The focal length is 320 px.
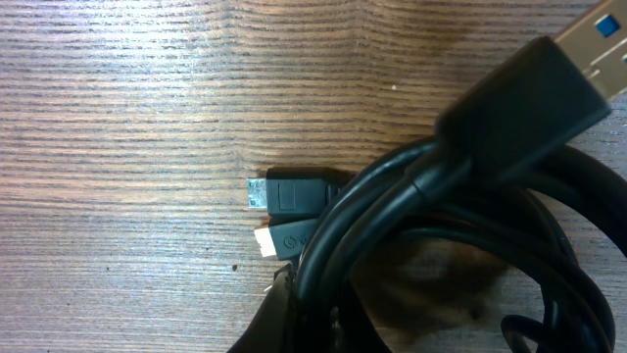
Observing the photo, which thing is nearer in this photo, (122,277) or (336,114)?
(336,114)

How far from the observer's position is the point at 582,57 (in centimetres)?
4.8

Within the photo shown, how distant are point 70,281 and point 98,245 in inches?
0.96

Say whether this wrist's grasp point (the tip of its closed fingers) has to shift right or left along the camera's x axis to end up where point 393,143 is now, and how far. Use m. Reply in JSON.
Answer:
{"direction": "right", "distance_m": 0.026}

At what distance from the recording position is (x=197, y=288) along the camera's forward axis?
0.127 metres

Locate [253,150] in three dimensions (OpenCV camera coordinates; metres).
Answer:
(-0.020, -0.009, 0.105)

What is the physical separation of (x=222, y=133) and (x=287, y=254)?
4.5cm

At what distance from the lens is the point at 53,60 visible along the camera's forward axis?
0.098 meters

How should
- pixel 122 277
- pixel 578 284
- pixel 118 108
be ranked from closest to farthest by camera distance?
1. pixel 578 284
2. pixel 118 108
3. pixel 122 277

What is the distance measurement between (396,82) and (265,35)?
41 mm

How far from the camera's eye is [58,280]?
0.129 meters

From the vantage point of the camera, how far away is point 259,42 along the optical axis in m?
0.093

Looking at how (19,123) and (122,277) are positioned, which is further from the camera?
(122,277)

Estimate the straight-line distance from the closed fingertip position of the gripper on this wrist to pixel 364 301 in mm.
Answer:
35

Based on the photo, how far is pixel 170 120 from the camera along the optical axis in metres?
0.103

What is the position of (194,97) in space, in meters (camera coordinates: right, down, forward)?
(-0.038, -0.025, 0.100)

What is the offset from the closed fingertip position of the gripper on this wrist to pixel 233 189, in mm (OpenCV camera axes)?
(-27, -29, 15)

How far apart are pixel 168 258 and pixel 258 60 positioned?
8.2 cm

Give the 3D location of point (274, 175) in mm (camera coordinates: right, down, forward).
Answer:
(-13, -1, 105)

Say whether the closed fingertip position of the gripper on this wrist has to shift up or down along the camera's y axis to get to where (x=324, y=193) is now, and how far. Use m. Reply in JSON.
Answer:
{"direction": "up", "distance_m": 0.029}

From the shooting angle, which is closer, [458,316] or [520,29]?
[520,29]

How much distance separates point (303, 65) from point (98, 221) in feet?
0.312

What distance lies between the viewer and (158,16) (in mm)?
92

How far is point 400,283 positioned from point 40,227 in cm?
13.8

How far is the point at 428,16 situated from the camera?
0.088m

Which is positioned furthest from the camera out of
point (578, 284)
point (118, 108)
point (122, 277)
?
point (122, 277)

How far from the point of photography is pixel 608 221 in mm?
65
